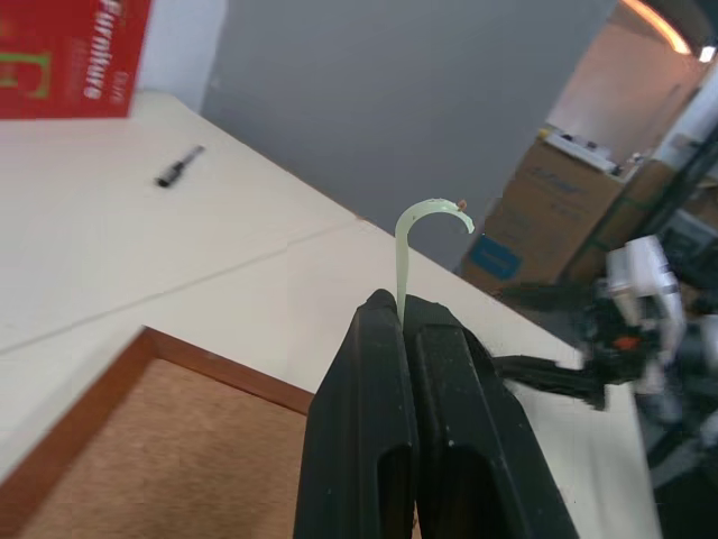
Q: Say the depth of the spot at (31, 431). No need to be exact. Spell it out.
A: twenty-one centimetres
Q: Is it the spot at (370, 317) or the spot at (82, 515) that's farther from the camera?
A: the spot at (82, 515)
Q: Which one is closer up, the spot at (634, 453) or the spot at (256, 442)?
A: the spot at (256, 442)
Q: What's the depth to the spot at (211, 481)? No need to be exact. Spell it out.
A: twenty-one centimetres
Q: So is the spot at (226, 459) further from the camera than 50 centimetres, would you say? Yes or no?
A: no
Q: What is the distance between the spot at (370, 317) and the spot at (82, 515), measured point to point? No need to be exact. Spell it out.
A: eighteen centimetres
